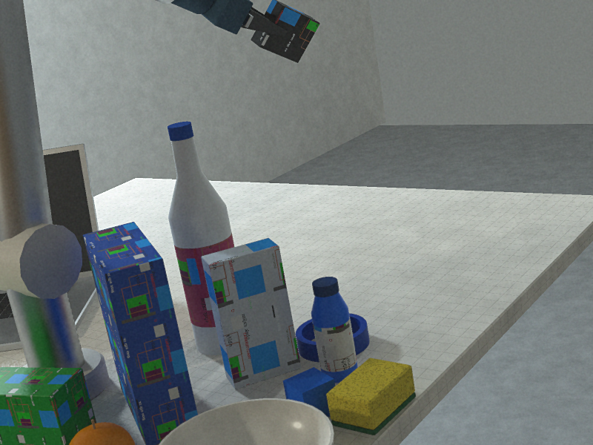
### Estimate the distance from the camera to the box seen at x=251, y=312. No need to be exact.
113 centimetres or so.

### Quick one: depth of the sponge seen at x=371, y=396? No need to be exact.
Maybe 100 centimetres.

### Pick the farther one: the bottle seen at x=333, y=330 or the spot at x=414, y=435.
My answer is the spot at x=414, y=435.

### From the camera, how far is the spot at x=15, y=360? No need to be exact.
The spot at x=15, y=360 sits about 134 centimetres away.

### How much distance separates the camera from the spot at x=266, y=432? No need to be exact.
It's 101 centimetres away.

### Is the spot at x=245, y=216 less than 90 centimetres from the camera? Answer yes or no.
No

